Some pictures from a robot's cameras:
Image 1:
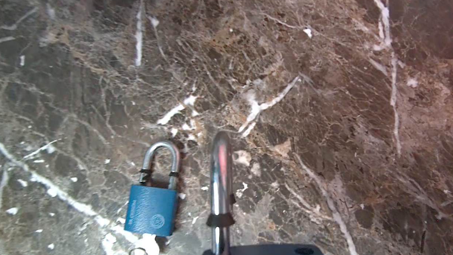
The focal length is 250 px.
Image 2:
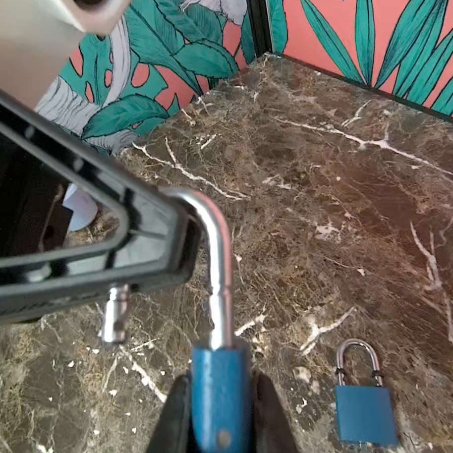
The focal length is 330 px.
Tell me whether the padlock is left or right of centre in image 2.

right

